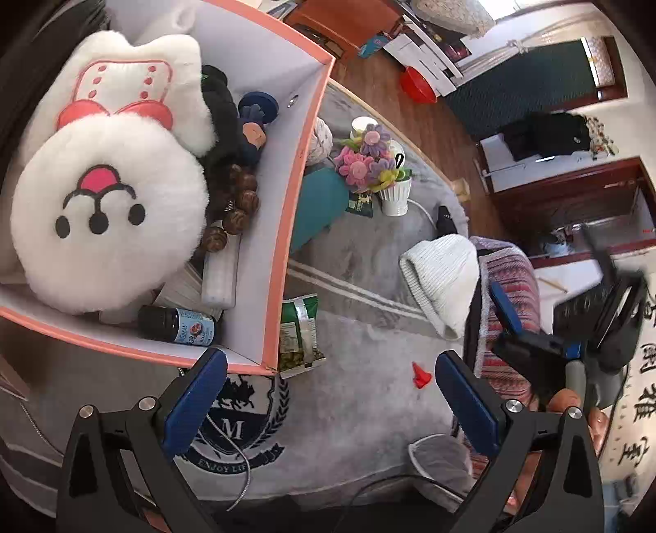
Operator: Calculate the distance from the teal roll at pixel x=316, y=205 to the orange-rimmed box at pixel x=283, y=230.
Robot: Looks like 6 inches.
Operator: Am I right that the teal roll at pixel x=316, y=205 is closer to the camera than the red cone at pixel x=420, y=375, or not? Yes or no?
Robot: Yes
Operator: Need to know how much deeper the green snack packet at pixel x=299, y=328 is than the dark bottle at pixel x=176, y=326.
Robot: 5 inches, approximately.
